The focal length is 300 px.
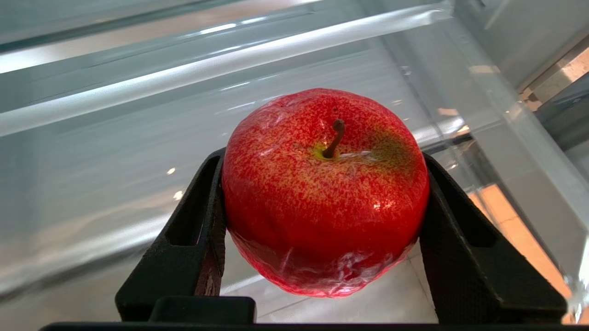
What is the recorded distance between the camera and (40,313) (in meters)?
0.25

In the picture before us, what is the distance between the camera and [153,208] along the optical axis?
238mm

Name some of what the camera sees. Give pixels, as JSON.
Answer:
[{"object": "red apple", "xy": [324, 190]}]

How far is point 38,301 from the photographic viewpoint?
9.74 inches

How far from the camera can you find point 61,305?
250 millimetres
